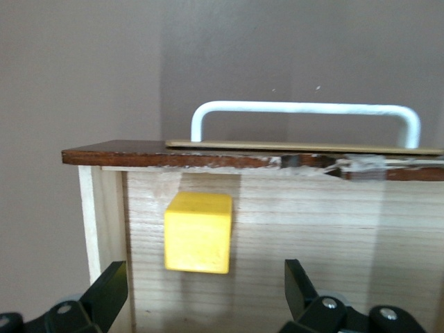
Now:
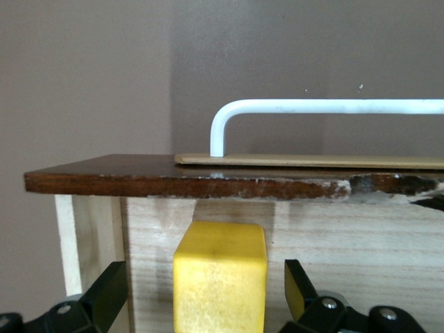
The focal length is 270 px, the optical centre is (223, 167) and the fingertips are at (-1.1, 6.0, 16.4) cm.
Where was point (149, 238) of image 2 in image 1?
[144, 206]
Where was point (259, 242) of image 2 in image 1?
[226, 204]
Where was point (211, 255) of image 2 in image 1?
[191, 211]
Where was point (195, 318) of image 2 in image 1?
[180, 256]
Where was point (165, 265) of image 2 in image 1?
[157, 226]
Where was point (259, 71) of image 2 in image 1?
[235, 72]
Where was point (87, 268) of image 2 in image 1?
[100, 222]
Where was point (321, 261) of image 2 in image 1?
[275, 222]
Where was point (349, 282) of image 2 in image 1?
[296, 238]
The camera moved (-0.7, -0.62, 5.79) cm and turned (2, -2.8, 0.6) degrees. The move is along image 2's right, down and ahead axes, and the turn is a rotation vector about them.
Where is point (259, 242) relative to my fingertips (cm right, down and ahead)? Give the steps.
Same point in image 1: (226, 204)
Lens distortion: small
With the camera's turn undone = (226, 204) rotated by (-2, 2.8, -0.6) degrees = (240, 214)
Disparity in y = 214 - 242 = -28 px
Pixels from centre = 214 - 167 = 47 px
Depth = (focal length * move down - pixels from centre * move ahead) / disparity = (270 * (-0.62) - 47 * 5.79) / (-28) = (-167.4 - 272.13) / (-28) = -439.53 / (-28) = 15.7 cm
Right of the camera = (x - centre x) * depth / focal length = (259 - 223) * 15.7 / 270 = 2.1 cm
Down from the camera = (y - centre y) * depth / focal length = (242 - 167) * 15.7 / 270 = 4.4 cm
Offset = (right, down, depth) - fingertips = (2.1, 4.4, 15.7) - (-1.1, 6.0, 16.4) = (3.2, -1.6, -0.7) cm
Between the fingers? maybe
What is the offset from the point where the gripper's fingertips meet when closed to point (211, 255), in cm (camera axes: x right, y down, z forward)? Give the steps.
Same point in image 1: (191, 211)
Lens distortion: small
With the camera's turn undone = (191, 211) rotated by (-2, 2.8, -0.6) degrees = (205, 221)
Disparity in y = 221 - 255 = -34 px
Pixels from centre = 221 - 167 = 54 px
Depth = (focal length * move down - pixels from centre * move ahead) / disparity = (270 * (-0.62) - 54 * 5.79) / (-34) = (-167.4 - 312.66) / (-34) = -480.06 / (-34) = 14.1 cm
Right of the camera = (x - centre x) * depth / focal length = (211 - 223) * 14.1 / 270 = -0.6 cm
Down from the camera = (y - centre y) * depth / focal length = (255 - 167) * 14.1 / 270 = 4.6 cm
Offset = (right, down, depth) - fingertips = (-0.6, 4.6, 14.1) - (-1.1, 6.0, 16.4) = (0.5, -1.4, -2.3) cm
Between the fingers? maybe
